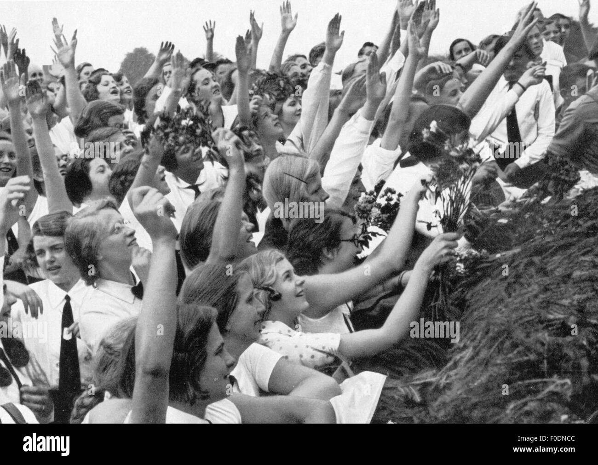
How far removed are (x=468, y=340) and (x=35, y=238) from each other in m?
2.57

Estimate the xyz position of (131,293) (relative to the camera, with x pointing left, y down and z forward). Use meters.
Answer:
(0.95, 0.34, 4.65)

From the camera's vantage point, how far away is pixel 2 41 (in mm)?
4906

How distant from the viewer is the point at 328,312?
463 centimetres

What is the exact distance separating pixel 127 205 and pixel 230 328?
3.05 feet

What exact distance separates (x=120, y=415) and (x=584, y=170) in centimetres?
299

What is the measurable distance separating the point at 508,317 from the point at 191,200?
1.92 meters

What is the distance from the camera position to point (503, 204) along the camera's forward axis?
4.70 meters

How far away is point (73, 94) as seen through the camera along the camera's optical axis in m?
4.86

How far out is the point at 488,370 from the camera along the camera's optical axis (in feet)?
15.2

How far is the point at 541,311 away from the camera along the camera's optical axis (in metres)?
4.66

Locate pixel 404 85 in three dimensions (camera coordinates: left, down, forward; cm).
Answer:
(-60, -83, 464)

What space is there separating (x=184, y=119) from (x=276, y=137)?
1.76 ft

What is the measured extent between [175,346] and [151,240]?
0.63 meters

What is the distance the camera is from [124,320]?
4.60 m

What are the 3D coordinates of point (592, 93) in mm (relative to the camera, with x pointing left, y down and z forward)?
(-1699, -806, 4754)

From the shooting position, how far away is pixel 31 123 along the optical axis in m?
4.84

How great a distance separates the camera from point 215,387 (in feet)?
14.6
